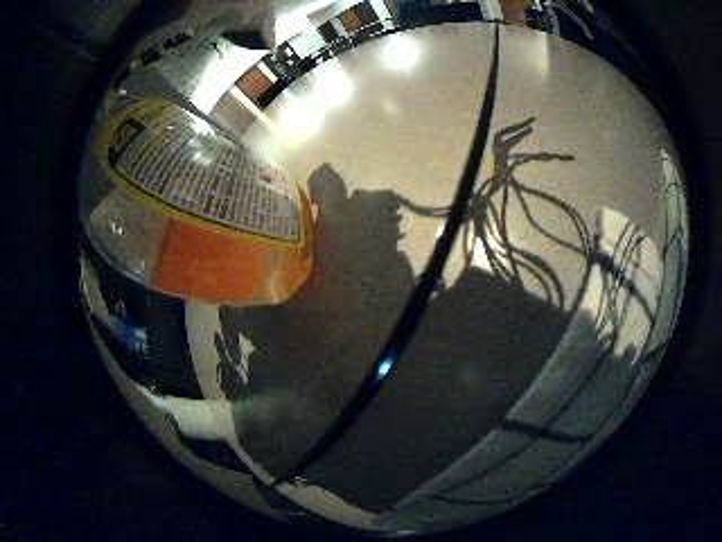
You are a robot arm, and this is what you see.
Q1. What's the distance to the spot at (350, 296) from the camera position?
A1. 2.4 inches from the camera.

Q2. camera to the spot at (452, 294) distance pls
A2. It's about 1.9 inches away.

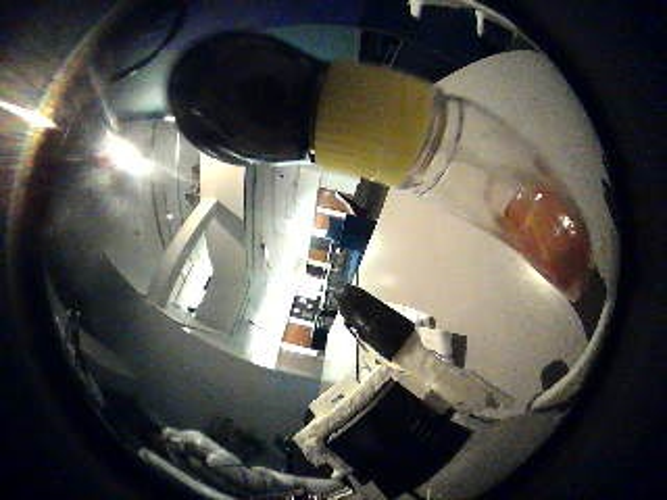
Q3. What's the distance to the spot at (263, 273) from the camera position?
A3. 200.5 inches from the camera.

Q4. camera to the spot at (201, 303) distance pls
A4. It's about 154.3 inches away.

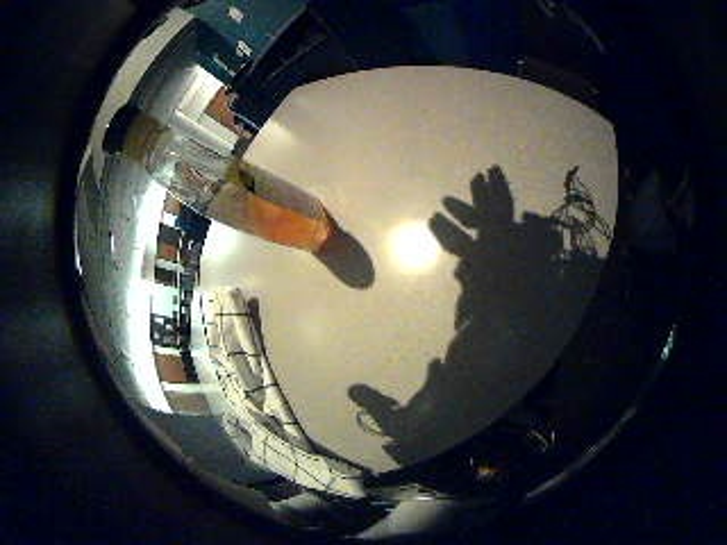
Q5. What's the distance to the spot at (410, 348) from the camera position?
A5. 4.1 inches from the camera.

Q6. camera to the spot at (341, 101) distance pls
A6. It's about 9.8 inches away.

